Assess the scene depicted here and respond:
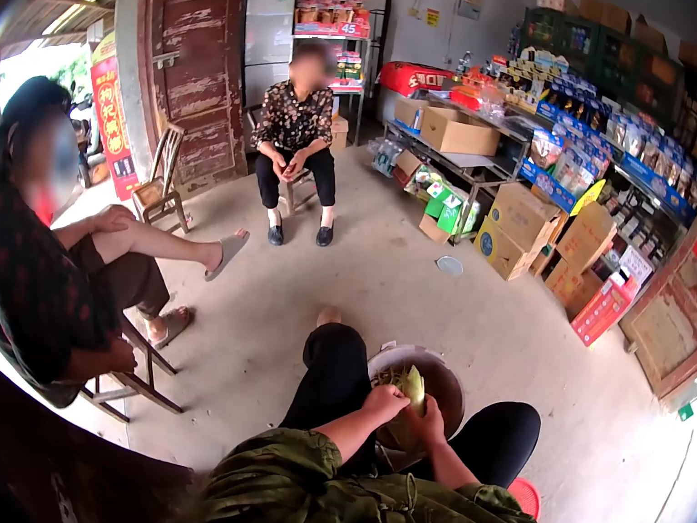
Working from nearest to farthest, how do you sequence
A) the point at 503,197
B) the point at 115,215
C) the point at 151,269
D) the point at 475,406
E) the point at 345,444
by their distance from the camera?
the point at 345,444 → the point at 115,215 → the point at 151,269 → the point at 475,406 → the point at 503,197

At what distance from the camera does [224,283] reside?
1.29 meters

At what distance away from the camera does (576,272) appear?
4.274 feet

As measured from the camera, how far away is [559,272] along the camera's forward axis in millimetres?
1429

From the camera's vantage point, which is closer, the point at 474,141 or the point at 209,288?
the point at 209,288

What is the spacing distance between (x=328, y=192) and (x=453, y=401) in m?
1.18

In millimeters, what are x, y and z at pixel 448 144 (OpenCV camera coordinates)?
(609, -718, 1536)

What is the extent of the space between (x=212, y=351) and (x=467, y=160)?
171.0 centimetres

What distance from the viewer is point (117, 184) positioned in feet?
5.39

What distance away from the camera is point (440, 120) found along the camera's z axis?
4.901 feet

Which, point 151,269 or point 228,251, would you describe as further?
point 228,251

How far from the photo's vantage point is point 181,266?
4.329 ft

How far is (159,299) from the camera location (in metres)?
0.88

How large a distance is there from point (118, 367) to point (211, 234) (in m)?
1.13

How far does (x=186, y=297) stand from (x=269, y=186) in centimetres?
70.6

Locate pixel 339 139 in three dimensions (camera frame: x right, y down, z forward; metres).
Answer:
(-0.098, -1.120, 2.417)

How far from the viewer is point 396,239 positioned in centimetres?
163.0

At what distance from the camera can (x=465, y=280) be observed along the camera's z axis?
1.43 meters

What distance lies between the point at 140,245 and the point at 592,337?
2.27m

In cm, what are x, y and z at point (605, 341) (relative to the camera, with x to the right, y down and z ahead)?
(171.6, 56.3, 122.6)

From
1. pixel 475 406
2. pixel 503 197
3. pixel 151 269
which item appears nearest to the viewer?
pixel 151 269

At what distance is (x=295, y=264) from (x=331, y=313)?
0.36 metres

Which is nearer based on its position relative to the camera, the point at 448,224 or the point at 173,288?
the point at 173,288
